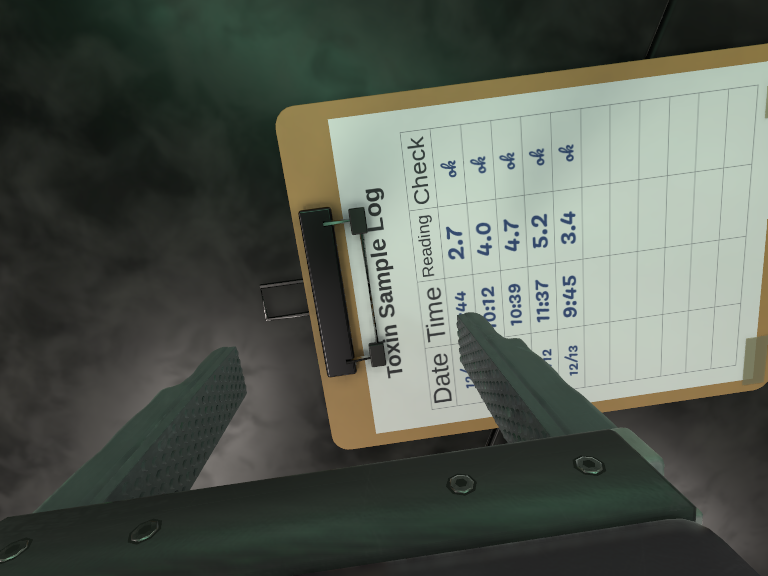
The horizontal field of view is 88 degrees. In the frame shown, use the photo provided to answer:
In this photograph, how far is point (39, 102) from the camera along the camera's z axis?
226 mm

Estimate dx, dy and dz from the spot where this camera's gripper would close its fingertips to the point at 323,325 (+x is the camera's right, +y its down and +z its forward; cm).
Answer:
(-2.3, -0.6, 7.1)

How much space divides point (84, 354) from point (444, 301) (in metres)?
0.239

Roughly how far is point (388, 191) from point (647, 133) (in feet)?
0.530

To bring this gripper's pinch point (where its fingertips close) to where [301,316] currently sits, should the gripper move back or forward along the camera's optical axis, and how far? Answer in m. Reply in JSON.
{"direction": "forward", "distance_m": 0.077}

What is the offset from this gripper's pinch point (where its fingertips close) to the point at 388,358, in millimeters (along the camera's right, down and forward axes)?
(18, 17, 84)

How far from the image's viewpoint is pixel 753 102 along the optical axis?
0.241 m

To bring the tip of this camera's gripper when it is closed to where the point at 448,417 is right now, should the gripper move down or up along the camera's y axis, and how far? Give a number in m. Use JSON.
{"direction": "down", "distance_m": 0.061}

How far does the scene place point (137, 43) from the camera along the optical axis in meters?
0.222

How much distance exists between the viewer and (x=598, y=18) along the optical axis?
230mm

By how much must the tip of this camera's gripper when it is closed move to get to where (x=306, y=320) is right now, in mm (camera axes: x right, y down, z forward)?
(-36, -9, 80)

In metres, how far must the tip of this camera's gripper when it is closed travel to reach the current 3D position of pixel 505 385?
0.083

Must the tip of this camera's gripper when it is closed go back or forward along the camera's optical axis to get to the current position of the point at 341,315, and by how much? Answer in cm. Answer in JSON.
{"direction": "forward", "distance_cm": 7.0}

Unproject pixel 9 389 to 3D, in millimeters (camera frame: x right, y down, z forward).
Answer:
(-248, 67, 263)

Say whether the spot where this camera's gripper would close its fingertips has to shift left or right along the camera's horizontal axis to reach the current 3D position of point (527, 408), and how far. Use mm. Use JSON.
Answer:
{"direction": "right", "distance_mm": 52}

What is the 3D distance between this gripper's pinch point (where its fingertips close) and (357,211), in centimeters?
9.5

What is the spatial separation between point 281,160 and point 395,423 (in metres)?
0.189

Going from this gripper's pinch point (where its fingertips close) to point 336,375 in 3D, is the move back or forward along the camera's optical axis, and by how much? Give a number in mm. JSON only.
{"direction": "forward", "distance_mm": 79}

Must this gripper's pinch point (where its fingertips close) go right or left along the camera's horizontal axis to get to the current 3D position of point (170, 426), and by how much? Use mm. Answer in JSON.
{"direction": "left", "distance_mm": 48}

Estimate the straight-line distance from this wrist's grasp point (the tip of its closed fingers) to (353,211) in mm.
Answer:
95
